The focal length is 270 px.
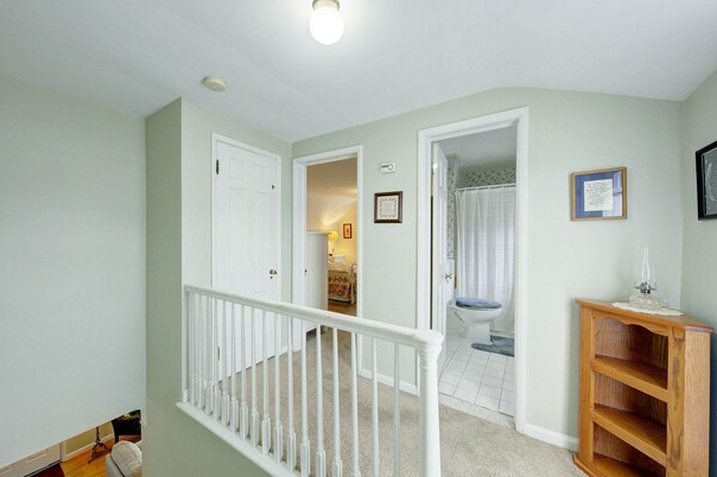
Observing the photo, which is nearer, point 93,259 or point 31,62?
point 31,62

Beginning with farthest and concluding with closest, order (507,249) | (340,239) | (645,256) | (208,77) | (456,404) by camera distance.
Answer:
(340,239) → (507,249) → (456,404) → (208,77) → (645,256)

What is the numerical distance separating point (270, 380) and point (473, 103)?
2.72 m

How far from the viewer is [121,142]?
222 cm

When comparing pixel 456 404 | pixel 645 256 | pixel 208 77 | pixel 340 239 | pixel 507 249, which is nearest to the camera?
pixel 645 256

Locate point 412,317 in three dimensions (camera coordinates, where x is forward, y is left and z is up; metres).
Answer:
(2.20, -0.44, -0.64)

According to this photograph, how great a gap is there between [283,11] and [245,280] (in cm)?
203

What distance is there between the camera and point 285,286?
114 inches

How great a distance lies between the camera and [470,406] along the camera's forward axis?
6.70ft

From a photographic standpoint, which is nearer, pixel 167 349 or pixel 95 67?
pixel 95 67

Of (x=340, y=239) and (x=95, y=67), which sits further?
(x=340, y=239)

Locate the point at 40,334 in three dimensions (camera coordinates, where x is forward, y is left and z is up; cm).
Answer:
(184, 223, -67)

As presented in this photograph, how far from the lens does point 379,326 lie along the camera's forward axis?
1.09 meters

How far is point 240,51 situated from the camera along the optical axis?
59.9 inches

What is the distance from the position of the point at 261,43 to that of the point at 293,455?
2.20m

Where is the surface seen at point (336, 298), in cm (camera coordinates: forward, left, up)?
(591, 49, -132)

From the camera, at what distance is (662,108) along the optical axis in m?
1.47

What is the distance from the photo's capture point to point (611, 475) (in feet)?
4.53

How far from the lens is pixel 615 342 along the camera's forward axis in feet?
5.04

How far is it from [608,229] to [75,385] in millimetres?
3791

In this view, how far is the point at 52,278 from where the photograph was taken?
74.6 inches

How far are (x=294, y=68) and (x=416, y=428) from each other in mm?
2416

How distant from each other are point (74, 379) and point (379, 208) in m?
2.70
